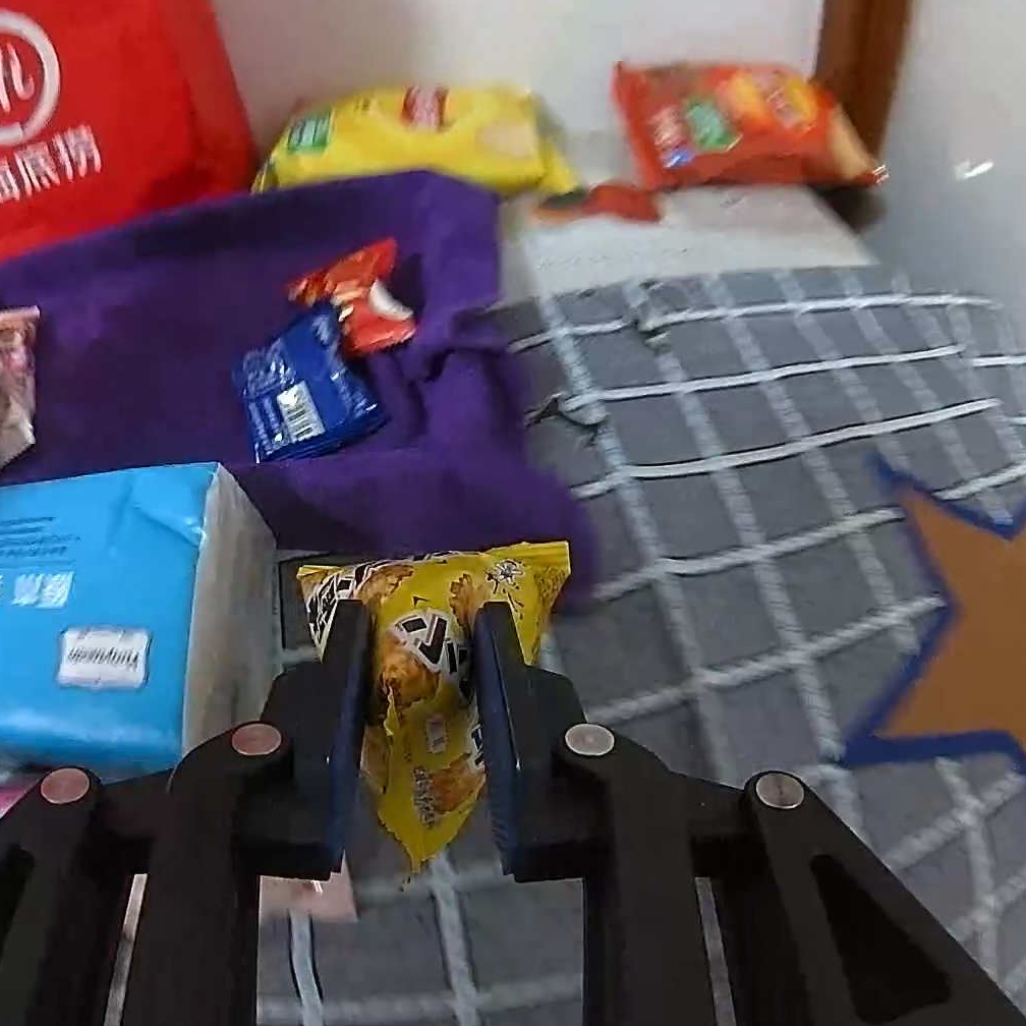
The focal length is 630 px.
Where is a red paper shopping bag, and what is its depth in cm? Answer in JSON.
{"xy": [34, 68], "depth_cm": 24.4}
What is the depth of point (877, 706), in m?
0.147
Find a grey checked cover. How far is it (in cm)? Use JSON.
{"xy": [718, 422], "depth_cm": 22.5}
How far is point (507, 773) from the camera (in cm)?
7.5
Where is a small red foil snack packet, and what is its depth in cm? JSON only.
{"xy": [356, 284], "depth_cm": 25.8}
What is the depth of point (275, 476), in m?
0.190
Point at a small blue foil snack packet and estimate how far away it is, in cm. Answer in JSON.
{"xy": [305, 404], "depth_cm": 23.2}
